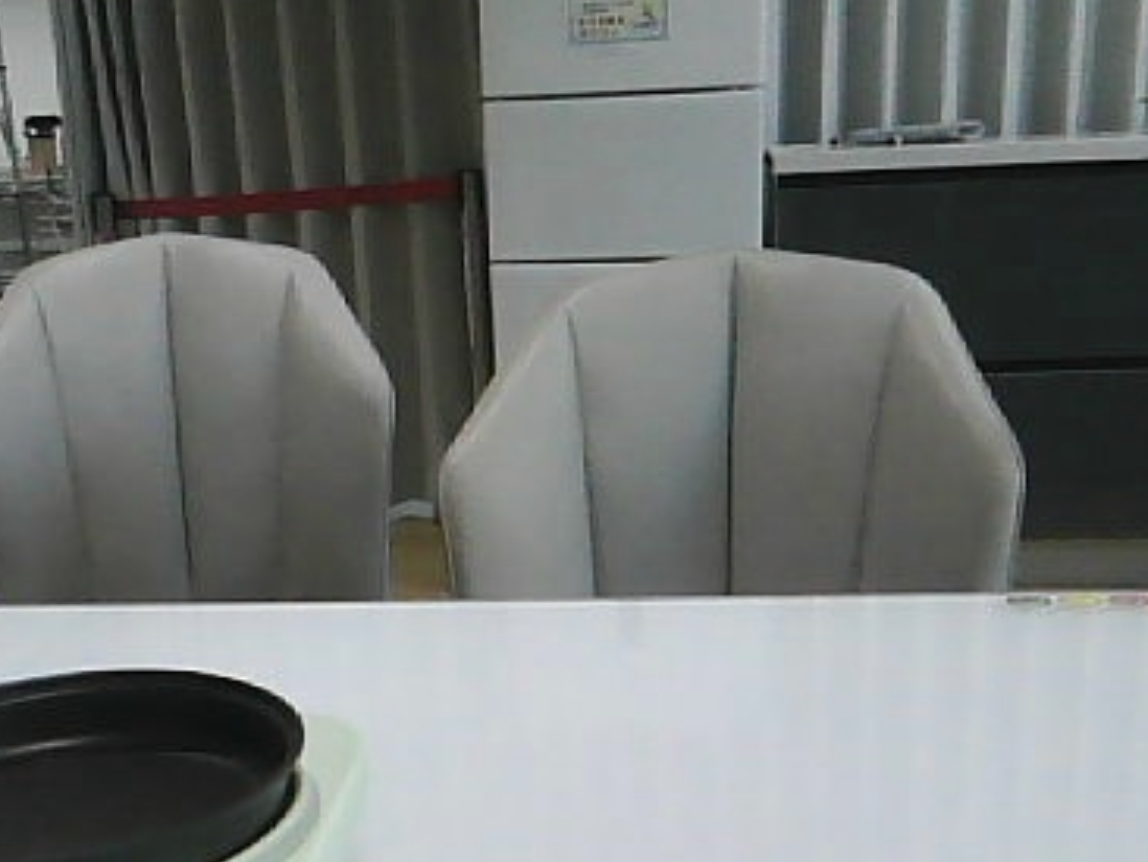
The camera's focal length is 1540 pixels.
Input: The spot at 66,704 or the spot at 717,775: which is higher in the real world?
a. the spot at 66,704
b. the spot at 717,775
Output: a
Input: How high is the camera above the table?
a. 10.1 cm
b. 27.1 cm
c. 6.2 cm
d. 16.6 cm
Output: b
